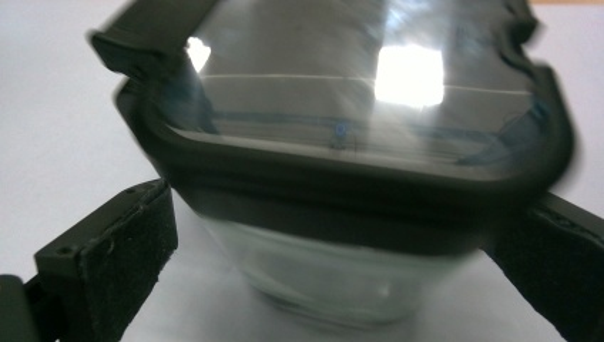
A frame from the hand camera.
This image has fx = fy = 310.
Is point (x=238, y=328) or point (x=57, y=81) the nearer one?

In this photo, of point (x=238, y=328) and point (x=57, y=81), the one closer to the camera is point (x=238, y=328).

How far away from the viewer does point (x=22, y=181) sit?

The camera's distance to point (x=22, y=181) comes out to 16.2 centimeters.

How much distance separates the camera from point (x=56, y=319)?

The depth of point (x=56, y=319) is 5.6 centimeters.

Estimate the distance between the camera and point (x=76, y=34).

Seen from the camera, point (x=76, y=34) lies at a depth of 25.0 centimeters.

